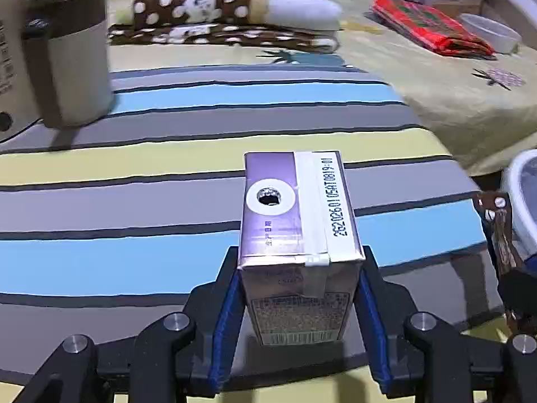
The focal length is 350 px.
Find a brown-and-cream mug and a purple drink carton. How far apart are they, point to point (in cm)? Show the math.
Brown-and-cream mug: at (75, 53), depth ≈ 24.0 cm
Purple drink carton: at (296, 242), depth ≈ 9.7 cm
Difference in the image plane ≈ 22.6 cm
Depth difference = 24.0 − 9.7 = 14.3 cm
Total distance = √(difference in the image plane² + depth difference²) = √(22.6² + 14.3²) = 26.7 cm
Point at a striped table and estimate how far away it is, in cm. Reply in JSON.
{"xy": [80, 222], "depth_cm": 20.0}
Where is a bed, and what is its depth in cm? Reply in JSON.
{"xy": [475, 87], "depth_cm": 67.2}
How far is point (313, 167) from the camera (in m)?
0.120
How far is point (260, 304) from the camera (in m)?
0.107
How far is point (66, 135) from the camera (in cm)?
27.1
